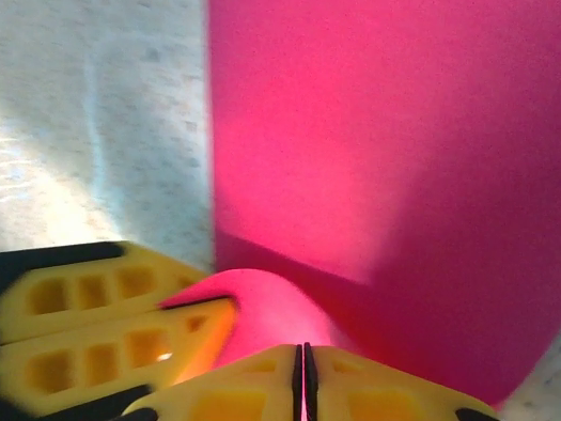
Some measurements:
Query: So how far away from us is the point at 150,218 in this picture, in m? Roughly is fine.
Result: Maybe 0.17 meters.
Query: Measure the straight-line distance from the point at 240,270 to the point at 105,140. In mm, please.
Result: About 104 millimeters, straight-line.
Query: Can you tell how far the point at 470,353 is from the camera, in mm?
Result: Roughly 84 millimeters.
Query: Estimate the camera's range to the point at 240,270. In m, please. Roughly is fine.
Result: I'd say 0.12 meters.
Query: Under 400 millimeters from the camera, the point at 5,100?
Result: yes
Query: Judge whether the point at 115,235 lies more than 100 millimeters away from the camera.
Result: yes
